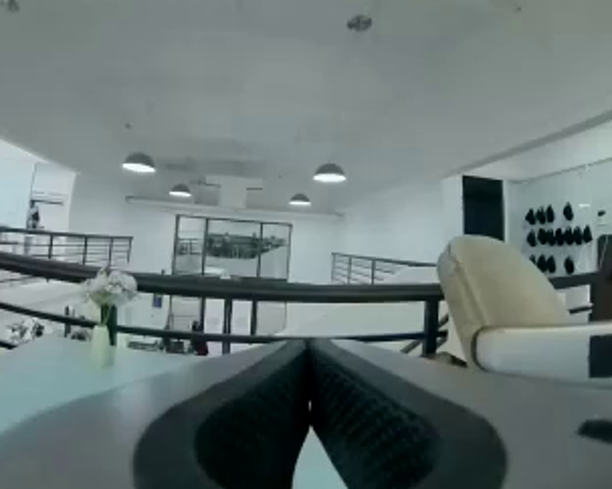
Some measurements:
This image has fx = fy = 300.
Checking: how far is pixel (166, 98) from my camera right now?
3.84 metres
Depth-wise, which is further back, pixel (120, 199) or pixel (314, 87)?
pixel (120, 199)
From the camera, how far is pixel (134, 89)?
3.59 metres
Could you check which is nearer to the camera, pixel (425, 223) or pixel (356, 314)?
pixel (356, 314)
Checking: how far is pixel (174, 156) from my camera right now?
5.61 metres
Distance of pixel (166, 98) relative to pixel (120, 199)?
3.72 metres
